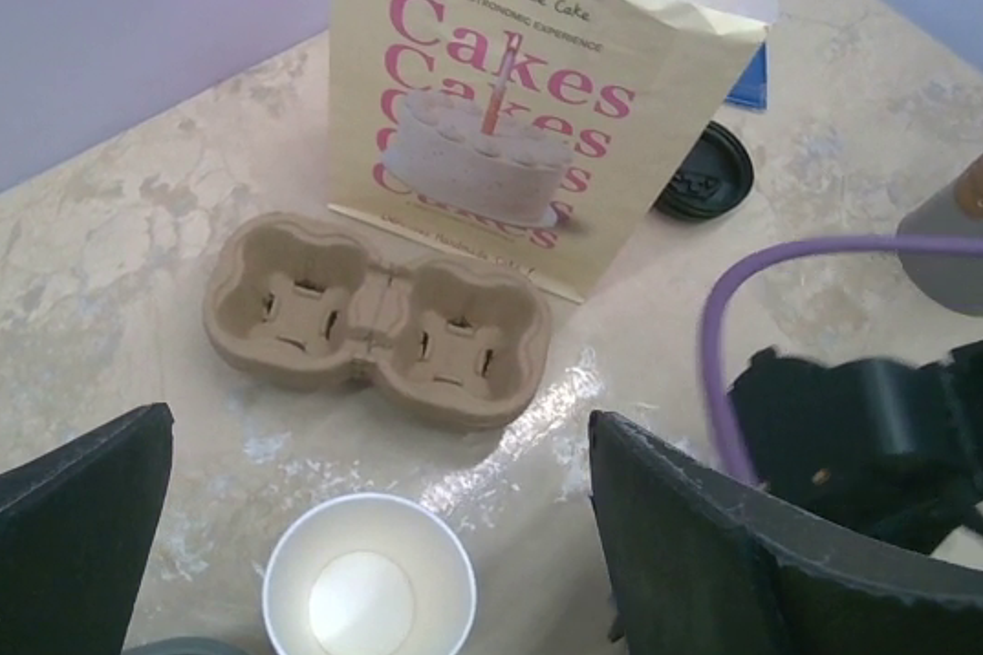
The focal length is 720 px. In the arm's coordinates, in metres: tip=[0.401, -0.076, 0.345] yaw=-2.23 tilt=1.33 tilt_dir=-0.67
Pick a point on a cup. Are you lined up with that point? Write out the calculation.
Cup: pixel (370, 591)
Going straight down, the gripper lands at: (376, 584)
Gap right in the picture ≈ -0.003 m
Gap up in the picture ≈ -0.004 m
Picture right, in the arm's axes = (cos(yaw), sin(yaw)) = (cos(-2.23), sin(-2.23)) = (-0.612, -0.790)
Picture up, in the arm's axes = (-sin(yaw), cos(yaw)) = (0.790, -0.612)
Move = gap right × picture right + gap up × picture up = -0.003 × (-0.612, -0.790) + (-0.004) × (0.790, -0.612) = (-0.001, 0.005) m
Target = tip + move = (0.401, -0.076) + (-0.001, 0.005) = (0.400, -0.071) m
Length of the move = √((-0.001)² + 0.005²) = 0.005 m
Lined up (within 0.02 m)? 0.005 < 0.02, so yes
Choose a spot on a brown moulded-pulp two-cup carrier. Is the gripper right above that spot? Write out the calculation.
Brown moulded-pulp two-cup carrier: pixel (308, 310)
Going straight down, the gripper lands at: (376, 584)
Gap right in the picture ≈ -0.050 m
Gap up in the picture ≈ 0.179 m
Picture right, in the arm's axes = (cos(yaw), sin(yaw)) = (cos(-2.23), sin(-2.23)) = (-0.612, -0.790)
Picture up, in the arm's axes = (-sin(yaw), cos(yaw)) = (0.790, -0.612)
Move = gap right × picture right + gap up × picture up = -0.050 × (-0.612, -0.790) + 0.179 × (0.790, -0.612) = (0.172, -0.070) m
Target = tip + move = (0.401, -0.076) + (0.172, -0.070) = (0.573, -0.146) m
Length of the move = √(0.172² + (-0.070)²) = 0.186 m
Lined up (within 0.02 m)? 0.186 ≥ 0.02, so no
